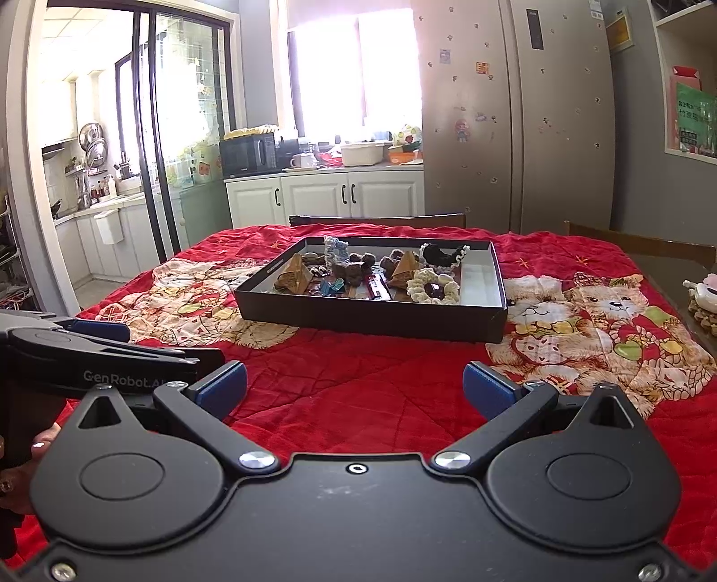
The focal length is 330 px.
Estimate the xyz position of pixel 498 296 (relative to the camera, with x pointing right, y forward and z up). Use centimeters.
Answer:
(16.8, 36.9, -1.7)

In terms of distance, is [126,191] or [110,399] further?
[126,191]

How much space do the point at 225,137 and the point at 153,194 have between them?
0.650 metres

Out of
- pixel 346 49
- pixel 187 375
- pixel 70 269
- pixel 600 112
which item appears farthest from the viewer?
pixel 70 269

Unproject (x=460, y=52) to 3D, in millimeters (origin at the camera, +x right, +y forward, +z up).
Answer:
(437, 1113, 967)

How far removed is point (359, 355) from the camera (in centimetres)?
32.9

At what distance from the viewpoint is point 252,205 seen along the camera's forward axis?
83.58 inches

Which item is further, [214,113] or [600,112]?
[214,113]

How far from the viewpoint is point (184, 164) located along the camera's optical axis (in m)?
1.933

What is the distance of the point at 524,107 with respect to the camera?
3.723 feet

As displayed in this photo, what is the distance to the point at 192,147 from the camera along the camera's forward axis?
194.0cm

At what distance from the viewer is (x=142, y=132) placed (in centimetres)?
147.5

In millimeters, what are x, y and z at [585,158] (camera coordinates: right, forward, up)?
(997, 1130, 540)

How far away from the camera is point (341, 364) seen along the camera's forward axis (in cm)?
31.9

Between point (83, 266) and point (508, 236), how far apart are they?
394.4 centimetres

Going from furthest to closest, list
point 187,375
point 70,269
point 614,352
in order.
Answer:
point 70,269, point 614,352, point 187,375

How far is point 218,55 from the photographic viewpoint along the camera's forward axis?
1.946m

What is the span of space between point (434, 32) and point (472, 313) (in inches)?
53.75

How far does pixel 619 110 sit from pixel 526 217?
0.747m

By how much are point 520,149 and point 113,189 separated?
378.1cm

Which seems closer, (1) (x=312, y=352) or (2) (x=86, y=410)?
(2) (x=86, y=410)

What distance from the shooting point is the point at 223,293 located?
48.4 centimetres

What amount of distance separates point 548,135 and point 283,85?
1.856 meters
